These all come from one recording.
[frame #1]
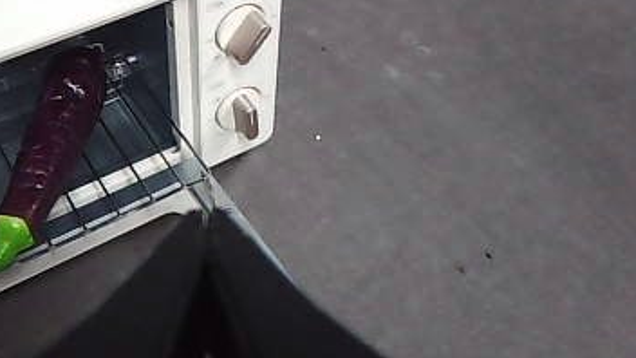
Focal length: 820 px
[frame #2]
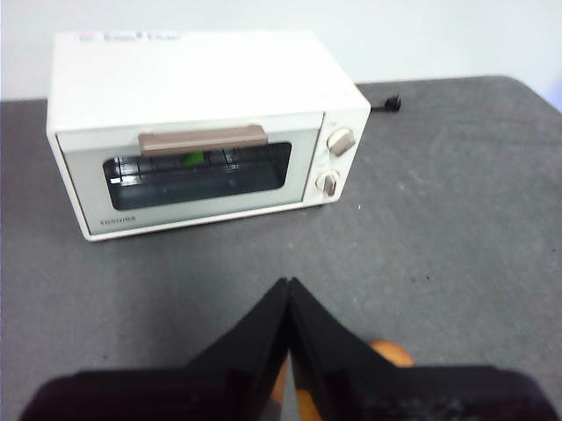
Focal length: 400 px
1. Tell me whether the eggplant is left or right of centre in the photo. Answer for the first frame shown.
left
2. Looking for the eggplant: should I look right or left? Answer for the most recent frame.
left
